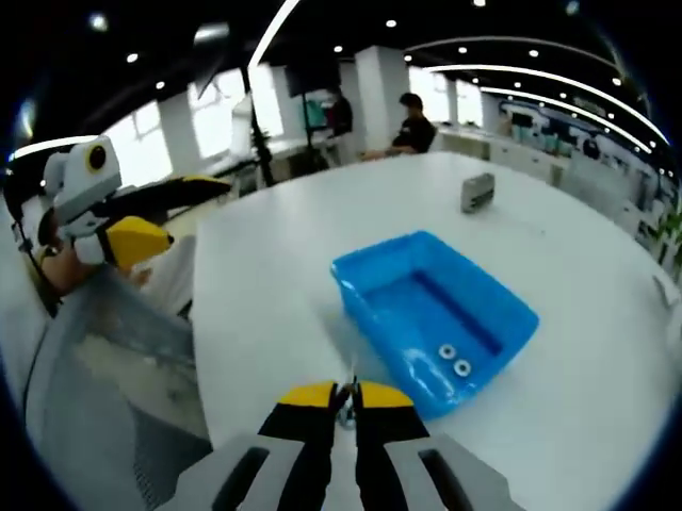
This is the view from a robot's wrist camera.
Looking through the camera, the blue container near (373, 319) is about sixteen centimetres away.
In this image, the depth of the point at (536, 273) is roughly twenty-four centimetres.
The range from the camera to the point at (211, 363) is twenty centimetres.
